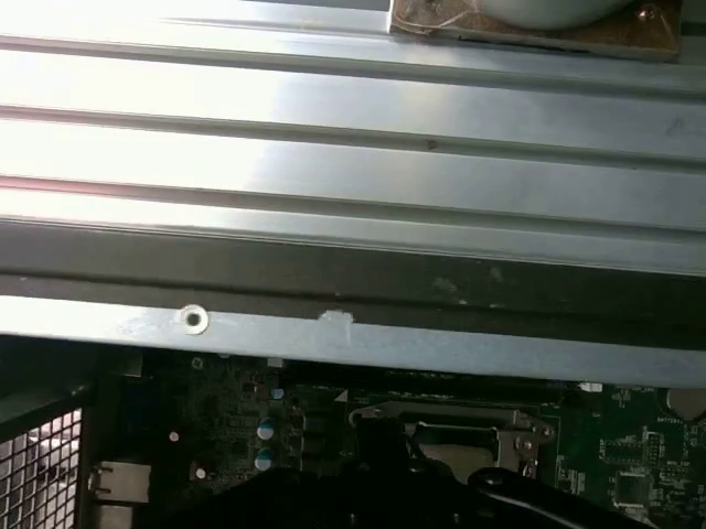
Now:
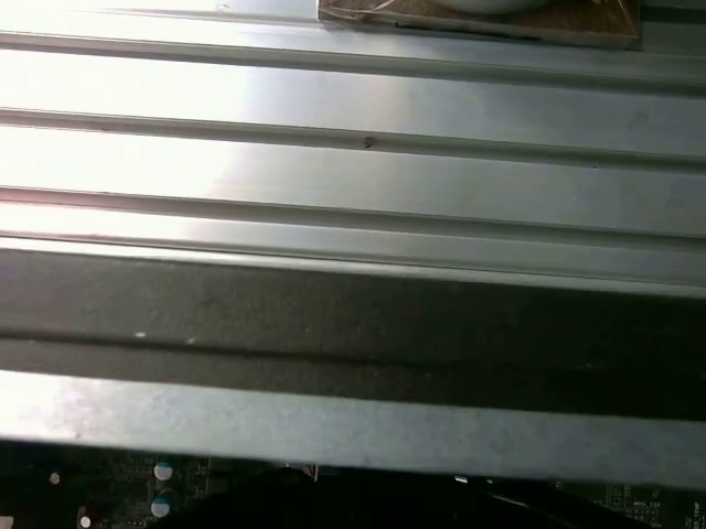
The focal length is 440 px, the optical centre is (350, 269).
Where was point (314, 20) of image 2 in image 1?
[385, 32]
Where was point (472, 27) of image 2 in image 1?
[527, 40]
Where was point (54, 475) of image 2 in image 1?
[173, 434]
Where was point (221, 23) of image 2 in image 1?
[298, 34]
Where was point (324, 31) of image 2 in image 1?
[394, 43]
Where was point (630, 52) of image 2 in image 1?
[670, 63]
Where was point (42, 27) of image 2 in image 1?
[137, 38]
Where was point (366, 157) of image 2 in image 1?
[427, 157]
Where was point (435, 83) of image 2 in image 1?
[492, 91]
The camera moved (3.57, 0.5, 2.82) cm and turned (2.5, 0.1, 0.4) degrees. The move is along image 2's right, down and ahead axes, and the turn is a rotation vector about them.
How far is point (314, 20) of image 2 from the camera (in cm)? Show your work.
Match in image 1: (385, 32)
Lens distortion: small
With the camera's turn undone = (385, 32) rotated by (-2.5, -0.1, -0.4) degrees = (382, 56)
Parallax in x = 382 - 314 = 68 px
Pixels from centre = 382 - 350 = 32 px
Depth = (focal length * move right - pixels from centre * move ahead) / parallax = (440 * 3.57 - 32 * 2.82) / 68 = (1570.8 - 90.24) / 68 = 1480.56 / 68 = 21.8 cm
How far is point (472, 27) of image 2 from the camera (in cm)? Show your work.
Match in image 1: (527, 40)
Lens distortion: small
With the camera's turn undone = (527, 40) rotated by (-2.5, -0.1, -0.4) degrees = (521, 63)
Parallax in x = 521 - 472 = 49 px
Pixels from centre = 521 - 350 = 171 px
Depth = (focal length * move right - pixels from centre * move ahead) / parallax = (440 * 3.57 - 171 * 2.82) / 49 = (1570.8 - 482.22) / 49 = 1088.58 / 49 = 22.2 cm
